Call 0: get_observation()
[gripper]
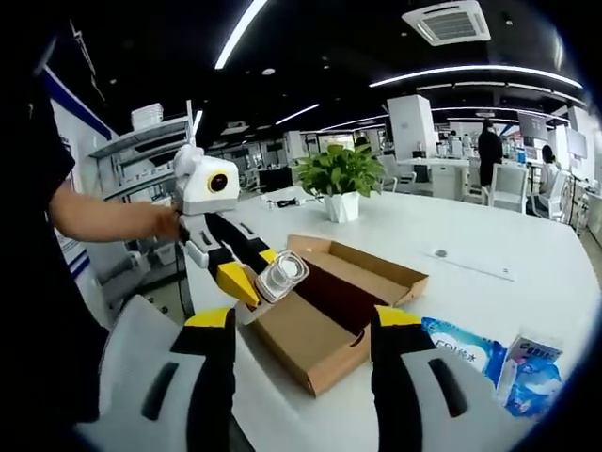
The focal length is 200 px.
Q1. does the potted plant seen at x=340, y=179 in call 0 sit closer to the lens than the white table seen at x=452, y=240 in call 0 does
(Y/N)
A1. N.

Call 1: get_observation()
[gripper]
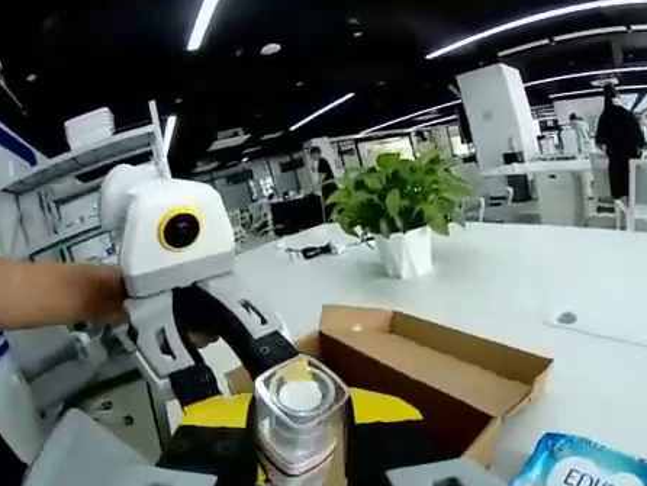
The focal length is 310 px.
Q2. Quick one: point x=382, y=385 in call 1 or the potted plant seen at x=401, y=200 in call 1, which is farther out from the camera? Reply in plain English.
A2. The more distant is the potted plant seen at x=401, y=200 in call 1.

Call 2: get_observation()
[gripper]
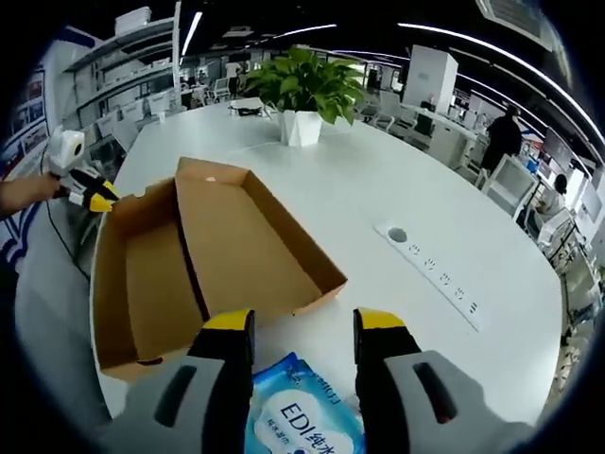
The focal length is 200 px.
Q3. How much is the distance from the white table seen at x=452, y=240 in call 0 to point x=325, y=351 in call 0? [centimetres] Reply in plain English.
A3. That's roughly 51.7 cm.

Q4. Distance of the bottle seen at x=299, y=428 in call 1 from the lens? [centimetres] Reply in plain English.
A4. The bottle seen at x=299, y=428 in call 1 sits about 8.6 cm away.

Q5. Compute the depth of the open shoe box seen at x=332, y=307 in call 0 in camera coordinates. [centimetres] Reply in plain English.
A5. Around 36.4 cm.

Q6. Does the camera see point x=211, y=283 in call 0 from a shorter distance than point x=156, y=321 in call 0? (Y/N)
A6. N.

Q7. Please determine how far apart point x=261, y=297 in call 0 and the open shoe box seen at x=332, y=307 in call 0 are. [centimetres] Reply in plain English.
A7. Roughly 24.3 cm.

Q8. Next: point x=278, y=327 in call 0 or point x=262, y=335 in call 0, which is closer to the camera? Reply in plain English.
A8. Point x=262, y=335 in call 0, I think.

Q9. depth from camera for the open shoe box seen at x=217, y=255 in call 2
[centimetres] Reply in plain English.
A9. Maybe 21.2 cm.

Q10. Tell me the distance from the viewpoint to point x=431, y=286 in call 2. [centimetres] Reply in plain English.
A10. Roughly 27.4 cm.

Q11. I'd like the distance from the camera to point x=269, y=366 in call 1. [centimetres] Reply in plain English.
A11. Somewhere near 15.1 cm.

